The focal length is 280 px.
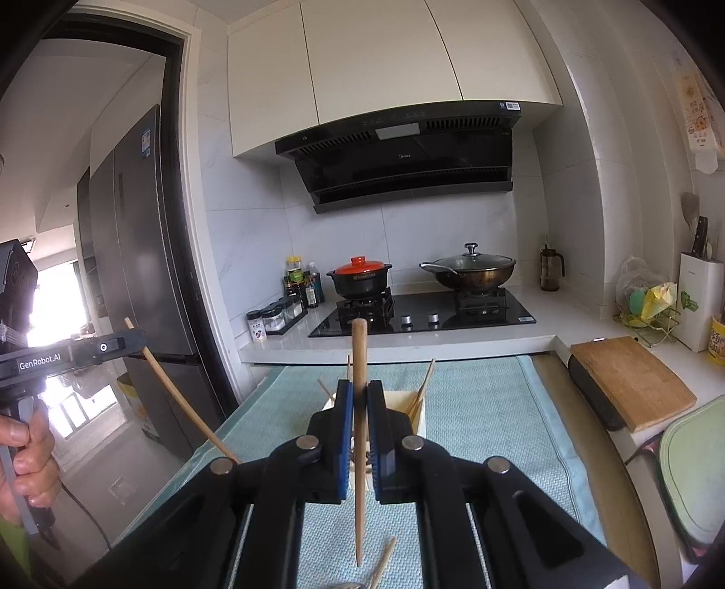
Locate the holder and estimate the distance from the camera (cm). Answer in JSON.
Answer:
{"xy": [419, 415], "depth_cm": 39.2}

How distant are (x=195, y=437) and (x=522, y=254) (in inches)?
73.68

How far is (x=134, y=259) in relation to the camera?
2.982ft

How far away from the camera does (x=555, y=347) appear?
0.636 metres

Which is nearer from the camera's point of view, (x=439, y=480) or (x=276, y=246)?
(x=439, y=480)

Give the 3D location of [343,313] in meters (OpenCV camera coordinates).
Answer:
(-0.055, 0.001, 1.057)

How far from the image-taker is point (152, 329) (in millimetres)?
997

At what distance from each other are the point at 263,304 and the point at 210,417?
56.1 centimetres

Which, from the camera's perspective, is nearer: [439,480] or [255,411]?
[439,480]

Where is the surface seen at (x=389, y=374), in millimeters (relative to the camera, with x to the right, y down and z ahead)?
(86, 165, 747)

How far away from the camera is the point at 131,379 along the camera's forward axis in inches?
49.62

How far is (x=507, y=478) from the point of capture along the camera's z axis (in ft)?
0.198

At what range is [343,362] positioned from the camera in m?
0.834

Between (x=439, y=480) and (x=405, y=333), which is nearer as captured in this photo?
(x=439, y=480)

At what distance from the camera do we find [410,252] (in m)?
1.259

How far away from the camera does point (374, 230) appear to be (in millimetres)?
1268

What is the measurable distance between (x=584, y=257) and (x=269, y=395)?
114.5cm

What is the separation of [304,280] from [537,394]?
1.080 metres
